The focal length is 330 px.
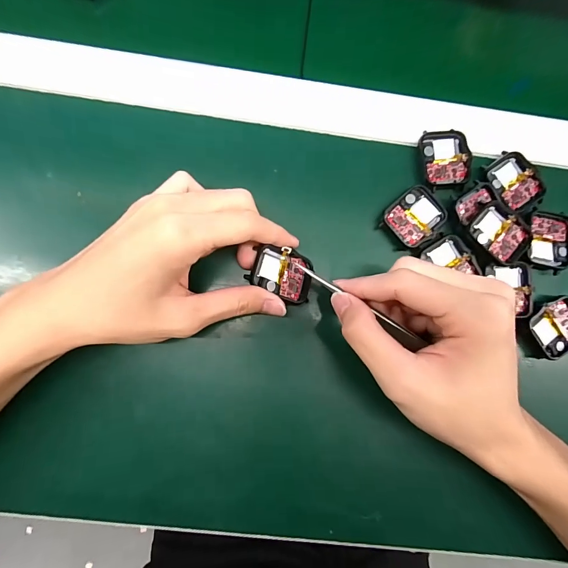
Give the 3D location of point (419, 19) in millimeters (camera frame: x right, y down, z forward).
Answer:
(498, -973, 1230)

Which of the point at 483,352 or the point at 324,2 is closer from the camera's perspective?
the point at 483,352

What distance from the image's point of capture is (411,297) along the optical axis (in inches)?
7.33

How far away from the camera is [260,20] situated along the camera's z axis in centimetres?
129.5

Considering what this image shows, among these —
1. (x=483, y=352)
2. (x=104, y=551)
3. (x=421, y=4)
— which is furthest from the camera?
(x=421, y=4)

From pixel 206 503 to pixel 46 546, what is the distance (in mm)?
1085

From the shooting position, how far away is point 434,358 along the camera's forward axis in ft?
0.616

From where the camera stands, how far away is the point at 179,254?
7.13 inches

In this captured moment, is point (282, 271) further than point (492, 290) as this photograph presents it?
Yes

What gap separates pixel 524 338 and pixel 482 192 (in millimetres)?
115

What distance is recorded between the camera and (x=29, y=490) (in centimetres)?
22.4

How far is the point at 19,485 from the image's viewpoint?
223 millimetres

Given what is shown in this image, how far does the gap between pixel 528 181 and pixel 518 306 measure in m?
0.097

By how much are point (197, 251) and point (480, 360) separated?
16.3 centimetres

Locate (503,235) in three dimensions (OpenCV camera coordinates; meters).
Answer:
(0.161, -0.036, 0.246)

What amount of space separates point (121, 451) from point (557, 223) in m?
0.366

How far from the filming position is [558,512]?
0.658ft

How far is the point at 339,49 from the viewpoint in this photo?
1436mm

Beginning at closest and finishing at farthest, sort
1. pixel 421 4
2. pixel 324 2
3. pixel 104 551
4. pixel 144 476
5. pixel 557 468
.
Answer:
pixel 557 468
pixel 144 476
pixel 104 551
pixel 421 4
pixel 324 2

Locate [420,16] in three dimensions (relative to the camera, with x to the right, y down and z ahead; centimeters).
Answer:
(50.1, -97.8, 122.4)

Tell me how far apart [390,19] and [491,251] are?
145.8cm

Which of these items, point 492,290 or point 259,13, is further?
point 259,13

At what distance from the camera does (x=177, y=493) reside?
24.0 centimetres
